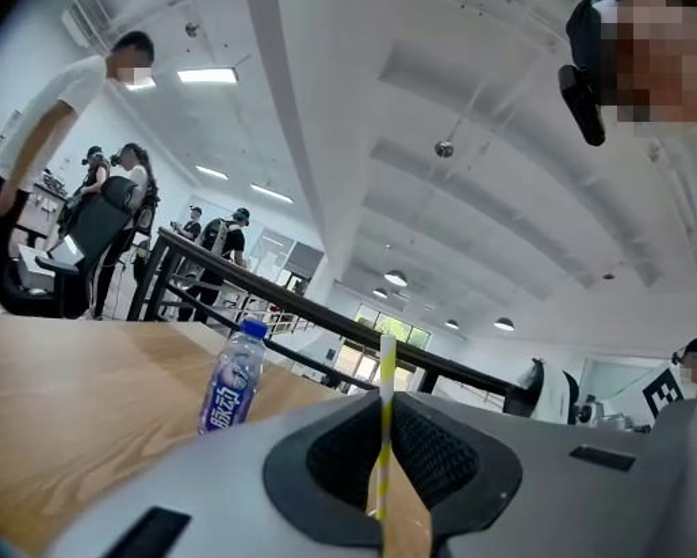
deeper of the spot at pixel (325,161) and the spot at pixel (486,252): the spot at pixel (486,252)
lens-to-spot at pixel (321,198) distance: 2.68 m
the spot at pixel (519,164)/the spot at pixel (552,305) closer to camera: the spot at pixel (519,164)
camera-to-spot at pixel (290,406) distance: 0.46 m
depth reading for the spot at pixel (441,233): 4.47 m
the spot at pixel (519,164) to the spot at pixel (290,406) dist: 3.71 m
